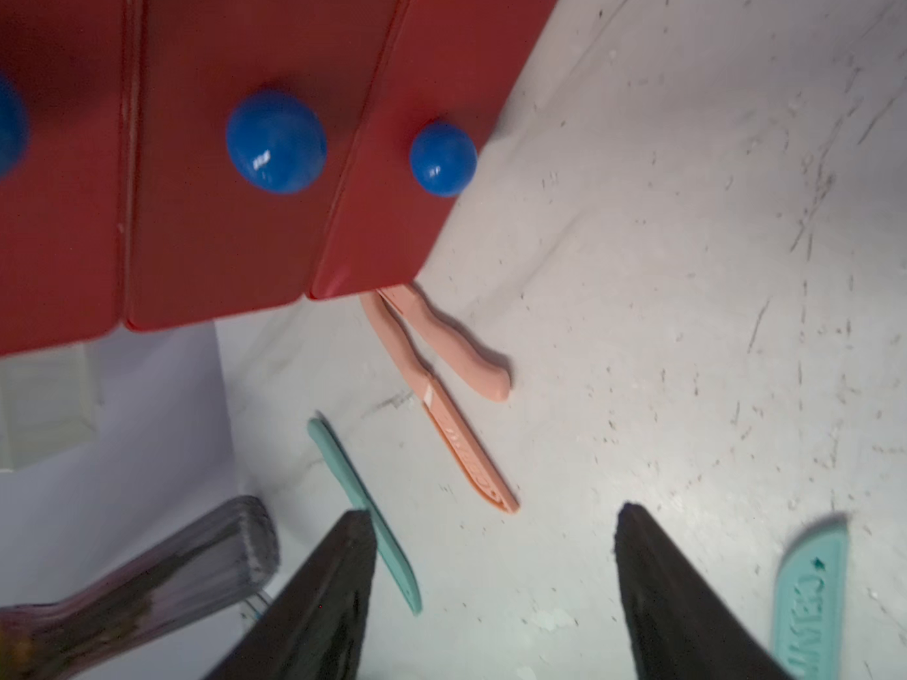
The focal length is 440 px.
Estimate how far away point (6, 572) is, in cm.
45.5
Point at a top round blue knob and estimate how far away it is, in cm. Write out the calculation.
Pixel: (277, 142)
Edges: (243, 176), (310, 109)
Span in pixels = sqrt((310 - 243)**2 + (176 - 109)**2) = 95 px
Real span ~ 3.1 cm
Depth = focal length * real span / span in pixels = 440 * 3.1 / 95 = 14.4 cm
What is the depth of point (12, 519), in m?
0.46
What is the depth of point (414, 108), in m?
0.19
